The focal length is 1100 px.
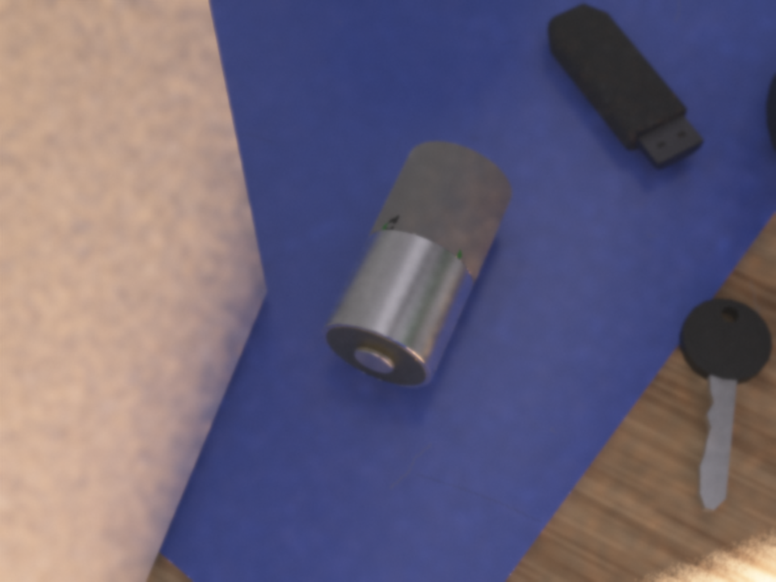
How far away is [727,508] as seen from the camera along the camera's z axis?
0.775 feet

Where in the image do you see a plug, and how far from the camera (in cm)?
[622, 86], 27.3 cm

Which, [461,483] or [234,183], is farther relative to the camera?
[461,483]

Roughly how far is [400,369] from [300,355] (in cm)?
2.7

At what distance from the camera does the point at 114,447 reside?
0.597ft

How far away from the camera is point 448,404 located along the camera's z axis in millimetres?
245

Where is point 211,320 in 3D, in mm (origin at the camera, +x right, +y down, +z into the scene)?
(-35, 6, 216)

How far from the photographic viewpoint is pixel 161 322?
18.7cm

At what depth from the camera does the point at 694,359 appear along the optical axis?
0.247 metres

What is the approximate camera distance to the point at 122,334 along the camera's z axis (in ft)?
0.560

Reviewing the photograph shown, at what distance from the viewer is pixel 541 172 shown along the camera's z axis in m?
0.273

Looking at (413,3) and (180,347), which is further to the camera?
(413,3)

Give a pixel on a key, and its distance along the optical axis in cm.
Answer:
[723,370], 24.5 cm

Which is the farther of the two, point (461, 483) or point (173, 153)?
point (461, 483)

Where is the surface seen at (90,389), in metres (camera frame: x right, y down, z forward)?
(-0.045, 0.015, 0.164)

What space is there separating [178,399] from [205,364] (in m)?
0.014

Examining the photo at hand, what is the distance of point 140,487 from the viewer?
7.96 inches

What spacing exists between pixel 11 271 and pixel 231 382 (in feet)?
0.395

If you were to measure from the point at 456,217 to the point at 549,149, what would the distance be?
0.164ft
